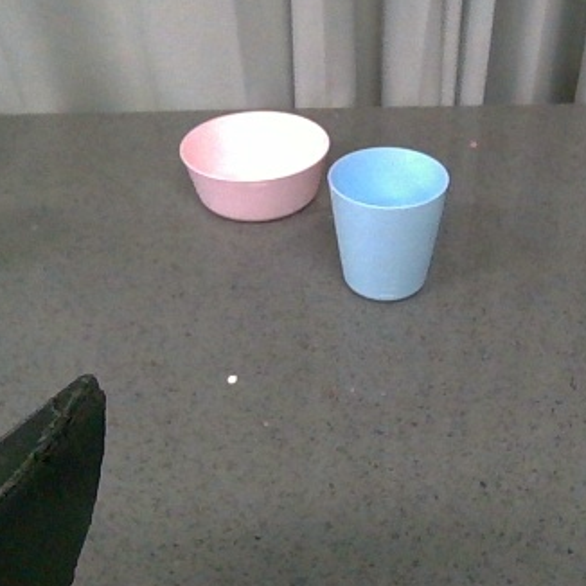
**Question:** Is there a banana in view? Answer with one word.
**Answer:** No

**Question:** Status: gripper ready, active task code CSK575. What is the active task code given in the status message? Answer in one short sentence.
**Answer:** The active task code is CSK575.

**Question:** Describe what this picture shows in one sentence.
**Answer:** A pink bowl and a light blue cup stand on a dark speckled surface in front of a pale curtain, with a dark gripper part at the lower left.

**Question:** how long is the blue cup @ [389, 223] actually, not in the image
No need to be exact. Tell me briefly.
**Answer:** 10 cm or so.

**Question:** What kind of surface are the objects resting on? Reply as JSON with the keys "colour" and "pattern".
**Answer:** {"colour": "dark grey", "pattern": "speckled"}

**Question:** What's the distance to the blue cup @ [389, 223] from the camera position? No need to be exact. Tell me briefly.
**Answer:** Roughly 43 cm from the viewpoint.

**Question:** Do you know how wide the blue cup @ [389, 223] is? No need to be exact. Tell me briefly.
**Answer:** I'd say 7 cm.

